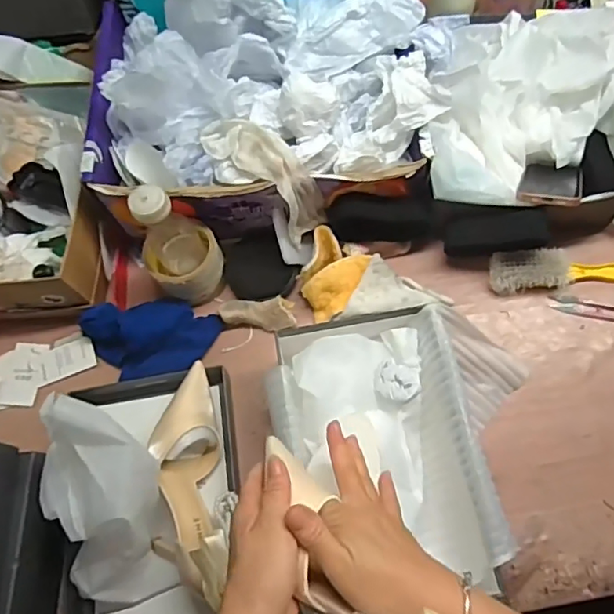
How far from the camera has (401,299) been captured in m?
0.68

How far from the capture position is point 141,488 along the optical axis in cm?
54.0

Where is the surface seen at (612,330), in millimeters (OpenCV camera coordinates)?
(390, 30, 667)

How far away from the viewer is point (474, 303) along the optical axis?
2.285ft

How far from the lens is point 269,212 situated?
67.9 centimetres

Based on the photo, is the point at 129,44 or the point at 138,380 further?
the point at 129,44

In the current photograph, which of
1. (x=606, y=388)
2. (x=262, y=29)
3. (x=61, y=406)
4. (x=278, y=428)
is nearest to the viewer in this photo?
(x=61, y=406)

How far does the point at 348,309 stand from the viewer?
67.0 cm

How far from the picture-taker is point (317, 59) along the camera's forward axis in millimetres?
663

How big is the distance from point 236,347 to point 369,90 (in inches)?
14.35

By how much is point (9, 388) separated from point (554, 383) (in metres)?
0.67

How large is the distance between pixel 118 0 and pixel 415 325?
0.58m

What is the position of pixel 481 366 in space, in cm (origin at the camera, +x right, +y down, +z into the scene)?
(21.3, 7.2, 64.8)

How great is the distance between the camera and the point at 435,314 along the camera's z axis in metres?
0.59

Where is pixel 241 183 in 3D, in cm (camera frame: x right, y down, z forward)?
(-7.3, -14.3, 63.0)

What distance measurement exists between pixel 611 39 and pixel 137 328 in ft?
2.23

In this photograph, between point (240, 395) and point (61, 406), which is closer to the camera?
point (61, 406)

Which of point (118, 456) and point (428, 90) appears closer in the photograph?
point (118, 456)

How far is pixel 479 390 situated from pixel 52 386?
0.53 meters

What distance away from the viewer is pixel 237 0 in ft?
2.19

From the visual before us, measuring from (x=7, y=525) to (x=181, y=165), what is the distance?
421 mm

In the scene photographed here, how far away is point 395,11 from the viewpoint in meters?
0.64

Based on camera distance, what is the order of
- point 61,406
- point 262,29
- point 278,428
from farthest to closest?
point 262,29 > point 278,428 > point 61,406
